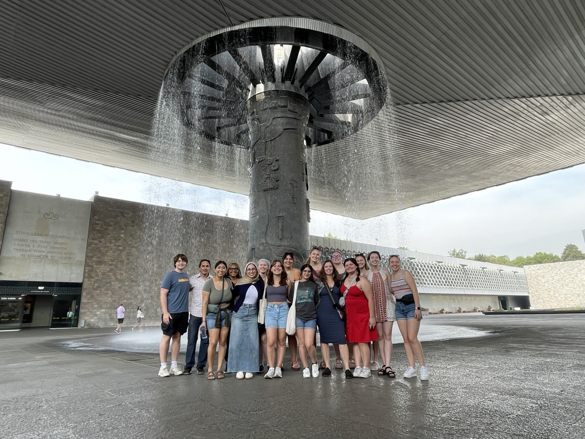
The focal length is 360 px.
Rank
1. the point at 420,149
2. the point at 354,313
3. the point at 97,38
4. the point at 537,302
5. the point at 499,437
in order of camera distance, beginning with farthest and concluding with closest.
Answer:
the point at 537,302, the point at 420,149, the point at 97,38, the point at 354,313, the point at 499,437

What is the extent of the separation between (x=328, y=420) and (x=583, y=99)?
15.0 metres

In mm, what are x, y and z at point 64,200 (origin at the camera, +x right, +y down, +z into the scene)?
(-12877, -1070, 20547)

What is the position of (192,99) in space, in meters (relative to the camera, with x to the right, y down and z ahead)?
(-3.01, -3.60, 10.94)

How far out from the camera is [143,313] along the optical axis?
2164 centimetres

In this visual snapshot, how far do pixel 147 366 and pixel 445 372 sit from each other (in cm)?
401

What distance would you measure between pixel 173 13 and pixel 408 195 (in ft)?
60.9

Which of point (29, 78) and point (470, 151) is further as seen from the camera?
point (470, 151)

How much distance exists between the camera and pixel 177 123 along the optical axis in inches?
519

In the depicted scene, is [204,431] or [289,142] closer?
[204,431]

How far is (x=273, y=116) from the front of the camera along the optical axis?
352 inches

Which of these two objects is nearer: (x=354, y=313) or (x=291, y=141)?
(x=354, y=313)

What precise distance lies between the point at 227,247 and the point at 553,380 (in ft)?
77.0

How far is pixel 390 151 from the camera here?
657 inches

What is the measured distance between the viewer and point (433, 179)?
67.8ft

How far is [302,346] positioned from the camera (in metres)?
4.50

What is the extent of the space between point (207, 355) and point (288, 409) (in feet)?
7.49

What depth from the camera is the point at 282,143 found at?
8789 mm

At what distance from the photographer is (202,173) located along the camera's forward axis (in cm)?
2025

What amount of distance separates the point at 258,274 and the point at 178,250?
2063 cm

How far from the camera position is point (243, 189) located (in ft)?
77.0

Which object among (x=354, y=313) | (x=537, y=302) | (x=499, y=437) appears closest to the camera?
(x=499, y=437)

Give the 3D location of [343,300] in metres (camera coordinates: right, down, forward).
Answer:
(0.64, 1.01, 4.57)
